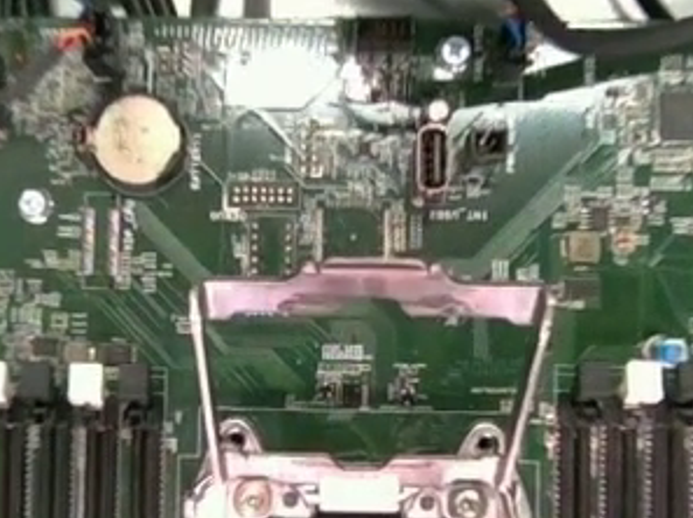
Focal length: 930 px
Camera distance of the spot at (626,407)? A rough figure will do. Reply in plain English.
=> Seen from the camera, the spot at (626,407) lies at a depth of 196 mm.
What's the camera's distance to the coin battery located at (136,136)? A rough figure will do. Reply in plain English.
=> The depth of the coin battery located at (136,136) is 206 mm.
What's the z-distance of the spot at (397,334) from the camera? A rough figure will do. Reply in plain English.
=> The camera sees the spot at (397,334) at a depth of 207 mm.
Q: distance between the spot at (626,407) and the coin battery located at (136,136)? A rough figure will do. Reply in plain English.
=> Measured point to point, the spot at (626,407) and the coin battery located at (136,136) are 121 mm apart.
